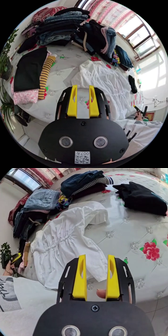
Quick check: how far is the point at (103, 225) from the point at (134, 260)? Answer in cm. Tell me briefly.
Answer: Straight line: 21.3 cm.
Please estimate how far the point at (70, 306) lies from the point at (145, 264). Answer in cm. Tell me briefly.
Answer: approx 27.3 cm
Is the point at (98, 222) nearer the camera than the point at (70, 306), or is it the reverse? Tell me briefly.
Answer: The point at (70, 306), I think.
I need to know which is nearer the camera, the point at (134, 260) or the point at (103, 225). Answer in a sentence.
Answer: The point at (134, 260) is closest.
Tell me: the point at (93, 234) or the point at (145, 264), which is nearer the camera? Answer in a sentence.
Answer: The point at (145, 264) is closer.
